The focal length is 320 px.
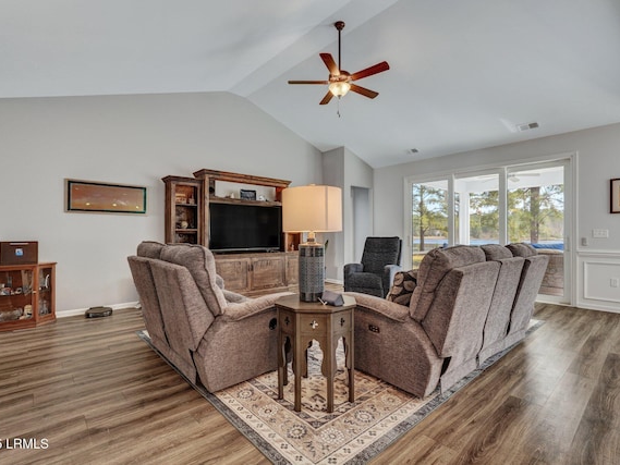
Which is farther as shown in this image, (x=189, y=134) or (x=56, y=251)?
(x=189, y=134)

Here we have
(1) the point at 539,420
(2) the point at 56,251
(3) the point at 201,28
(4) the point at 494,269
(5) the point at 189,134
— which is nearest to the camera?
(1) the point at 539,420

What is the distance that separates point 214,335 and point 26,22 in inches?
97.6

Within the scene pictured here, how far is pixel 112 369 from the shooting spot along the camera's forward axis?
252cm

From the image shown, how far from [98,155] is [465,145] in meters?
5.77

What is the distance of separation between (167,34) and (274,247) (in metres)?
3.74

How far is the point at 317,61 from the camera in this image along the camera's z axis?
446cm

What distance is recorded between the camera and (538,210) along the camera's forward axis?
5.09m

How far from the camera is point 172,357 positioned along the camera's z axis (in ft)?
8.35

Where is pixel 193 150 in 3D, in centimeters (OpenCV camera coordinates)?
(-191, -134, 530)

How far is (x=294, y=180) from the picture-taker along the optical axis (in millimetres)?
6665

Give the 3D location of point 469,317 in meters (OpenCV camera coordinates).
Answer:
(1.03, 0.55, 2.10)

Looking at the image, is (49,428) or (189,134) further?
(189,134)

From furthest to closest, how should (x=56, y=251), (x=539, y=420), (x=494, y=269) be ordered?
(x=56, y=251), (x=494, y=269), (x=539, y=420)

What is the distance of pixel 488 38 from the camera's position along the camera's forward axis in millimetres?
3516

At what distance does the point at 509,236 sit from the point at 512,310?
3.02 m

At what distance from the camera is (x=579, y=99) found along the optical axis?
4082 mm

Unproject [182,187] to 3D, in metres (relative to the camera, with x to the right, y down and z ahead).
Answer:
(-2.05, -0.72, 5.20)

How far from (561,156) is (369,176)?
344 centimetres

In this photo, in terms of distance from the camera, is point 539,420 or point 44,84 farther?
point 44,84

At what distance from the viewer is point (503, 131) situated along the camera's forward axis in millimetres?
5035

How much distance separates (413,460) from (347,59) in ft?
14.4

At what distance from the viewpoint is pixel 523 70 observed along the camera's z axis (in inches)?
149
